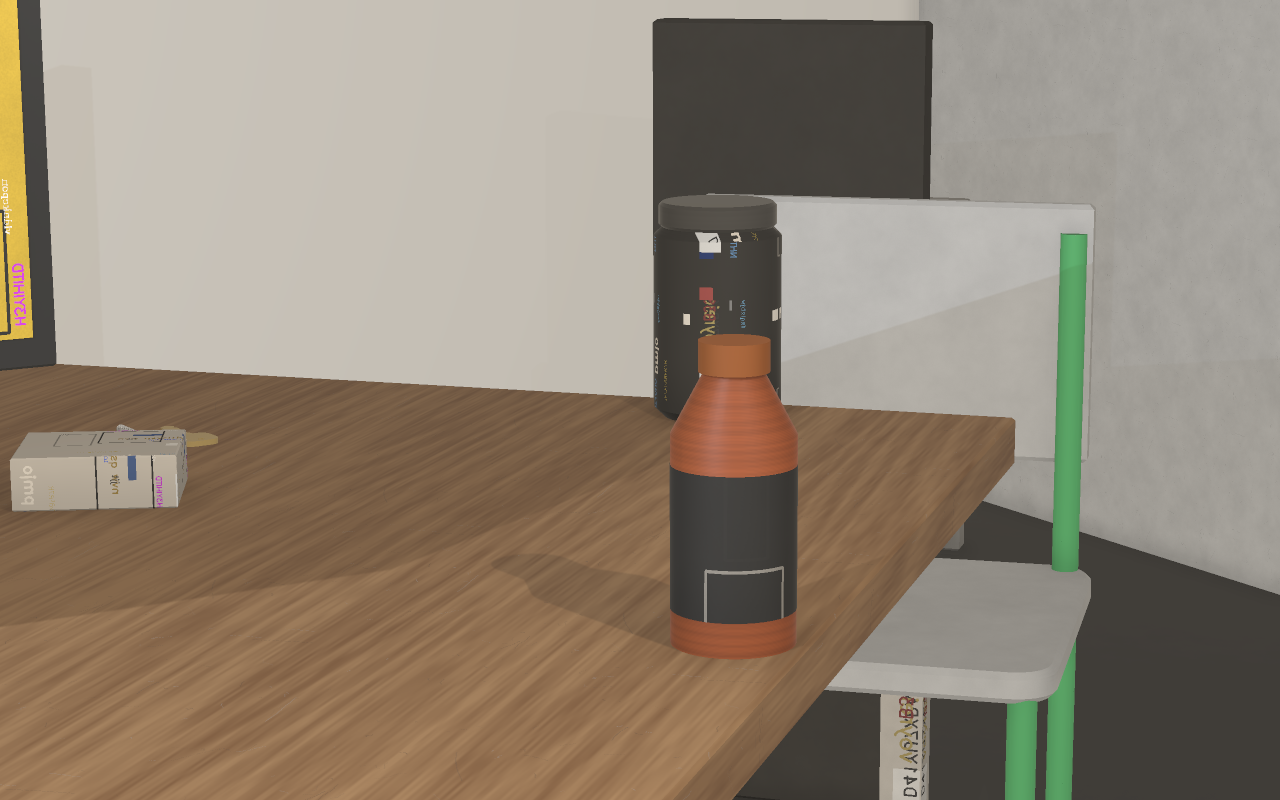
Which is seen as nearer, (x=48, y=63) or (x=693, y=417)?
(x=693, y=417)

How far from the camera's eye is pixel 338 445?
150.0 cm

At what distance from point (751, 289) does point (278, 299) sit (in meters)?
3.115

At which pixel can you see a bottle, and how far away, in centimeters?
[733,508], 106.5 centimeters

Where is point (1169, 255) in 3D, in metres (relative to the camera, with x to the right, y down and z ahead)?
(0.929, -0.253, 4.596)

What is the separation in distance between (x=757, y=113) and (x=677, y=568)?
223.2 cm

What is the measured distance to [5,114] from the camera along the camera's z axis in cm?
98.3

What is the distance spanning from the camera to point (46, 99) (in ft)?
14.136

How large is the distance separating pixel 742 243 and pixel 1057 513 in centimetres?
131.8

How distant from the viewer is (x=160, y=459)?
134.2cm

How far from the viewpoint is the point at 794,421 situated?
1.564 metres

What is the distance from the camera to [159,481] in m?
1.344

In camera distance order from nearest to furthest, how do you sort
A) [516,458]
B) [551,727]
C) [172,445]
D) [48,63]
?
[551,727]
[172,445]
[516,458]
[48,63]

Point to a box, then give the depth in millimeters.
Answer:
(99, 470), 1340 millimeters

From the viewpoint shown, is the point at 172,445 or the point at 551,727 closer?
the point at 551,727

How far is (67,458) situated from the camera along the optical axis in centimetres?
133.8

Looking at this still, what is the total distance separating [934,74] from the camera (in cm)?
513.6

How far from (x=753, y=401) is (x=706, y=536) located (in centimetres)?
5.8

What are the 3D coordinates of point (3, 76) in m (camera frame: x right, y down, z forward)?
(-0.238, -0.121, 0.980)
